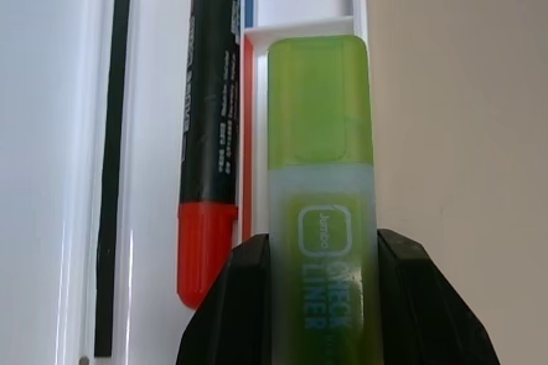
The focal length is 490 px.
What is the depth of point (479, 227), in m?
0.151
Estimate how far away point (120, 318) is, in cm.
15.9
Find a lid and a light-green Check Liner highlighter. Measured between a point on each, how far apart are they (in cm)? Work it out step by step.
Lid: pixel (319, 102), depth ≈ 11.1 cm
Light-green Check Liner highlighter: pixel (322, 211), depth ≈ 10.6 cm
Offset in the image plane ≈ 2.5 cm
Depth offset = 11.1 - 10.6 = 0.5 cm
Distance = √(offset in the image plane² + depth offset²) = √(2.5² + 0.5²) = 2.5 cm
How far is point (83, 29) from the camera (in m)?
0.168
